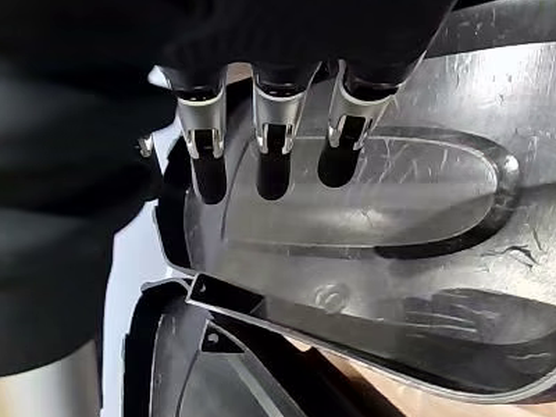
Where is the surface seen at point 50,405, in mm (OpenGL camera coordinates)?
(-40, -34, -70)

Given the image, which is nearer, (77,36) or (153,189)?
(77,36)

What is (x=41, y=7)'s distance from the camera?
0.05 meters

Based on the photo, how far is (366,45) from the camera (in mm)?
81

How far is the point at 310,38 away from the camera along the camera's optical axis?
0.08 m

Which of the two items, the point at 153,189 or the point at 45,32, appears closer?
the point at 45,32

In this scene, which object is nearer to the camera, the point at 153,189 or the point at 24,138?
the point at 24,138

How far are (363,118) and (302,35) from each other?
75 millimetres

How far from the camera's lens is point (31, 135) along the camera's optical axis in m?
0.05

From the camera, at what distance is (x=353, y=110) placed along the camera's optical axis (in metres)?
0.14

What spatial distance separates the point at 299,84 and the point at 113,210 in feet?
0.30

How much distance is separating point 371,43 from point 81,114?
51 millimetres

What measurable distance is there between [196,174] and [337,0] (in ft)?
0.40

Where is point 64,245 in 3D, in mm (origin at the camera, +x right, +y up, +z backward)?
(-29, -5, -59)

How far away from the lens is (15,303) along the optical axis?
2.33 inches

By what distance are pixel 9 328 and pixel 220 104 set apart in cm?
10.6

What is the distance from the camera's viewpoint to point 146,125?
2.48 inches

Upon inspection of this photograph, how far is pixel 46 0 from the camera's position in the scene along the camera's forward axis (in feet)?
0.15

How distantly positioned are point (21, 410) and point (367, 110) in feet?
0.39

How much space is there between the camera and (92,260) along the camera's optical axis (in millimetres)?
64

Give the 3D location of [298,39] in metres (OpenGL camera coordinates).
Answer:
(0.003, 0.027, -0.075)
